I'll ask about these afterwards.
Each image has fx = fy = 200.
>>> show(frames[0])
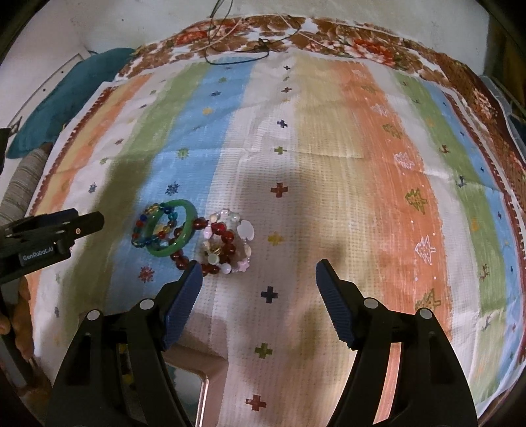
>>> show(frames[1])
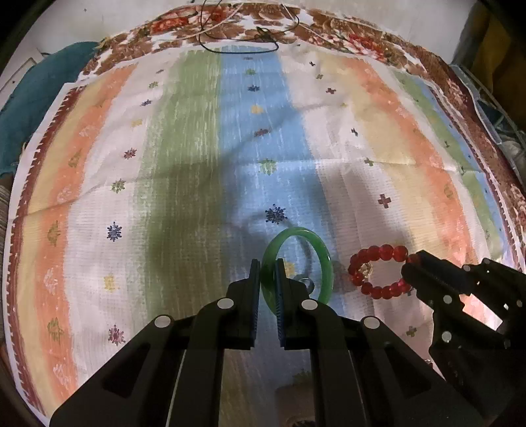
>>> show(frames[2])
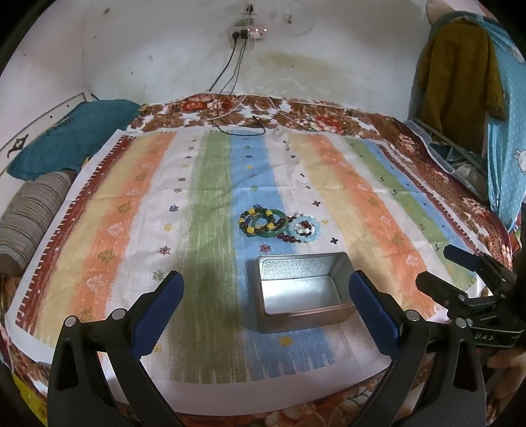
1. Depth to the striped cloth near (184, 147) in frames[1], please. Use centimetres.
23.4 cm.
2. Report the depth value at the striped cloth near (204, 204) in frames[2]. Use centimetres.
43.6 cm.
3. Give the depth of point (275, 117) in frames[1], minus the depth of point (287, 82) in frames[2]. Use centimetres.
-64.8 cm.
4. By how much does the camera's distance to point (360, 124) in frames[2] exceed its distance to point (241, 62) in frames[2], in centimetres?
14.3 cm.
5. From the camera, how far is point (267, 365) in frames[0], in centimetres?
14.9 cm.
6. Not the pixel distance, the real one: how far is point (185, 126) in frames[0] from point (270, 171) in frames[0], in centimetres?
18.8 cm.
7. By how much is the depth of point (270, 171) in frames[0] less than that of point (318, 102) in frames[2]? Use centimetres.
75.9 cm.
